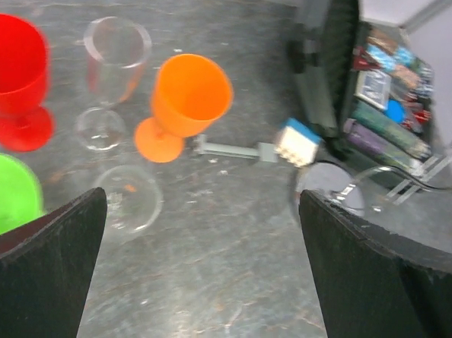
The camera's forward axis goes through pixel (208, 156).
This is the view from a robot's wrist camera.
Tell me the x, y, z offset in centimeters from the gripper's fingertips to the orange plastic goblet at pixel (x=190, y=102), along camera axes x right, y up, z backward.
[-2.1, 8.9, -27.7]
